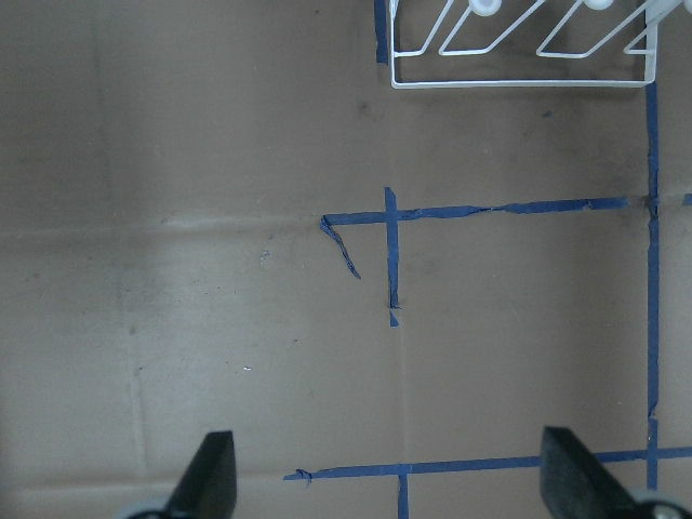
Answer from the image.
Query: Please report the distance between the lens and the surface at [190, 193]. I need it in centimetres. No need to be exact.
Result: 45cm, roughly.
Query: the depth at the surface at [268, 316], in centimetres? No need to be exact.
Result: I'd say 46cm.
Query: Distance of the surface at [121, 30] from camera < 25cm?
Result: no
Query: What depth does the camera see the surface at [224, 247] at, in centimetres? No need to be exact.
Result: 46cm.
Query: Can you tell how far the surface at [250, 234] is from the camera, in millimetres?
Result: Close to 457mm.
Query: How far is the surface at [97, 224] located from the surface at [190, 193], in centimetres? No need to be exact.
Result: I get 9cm.
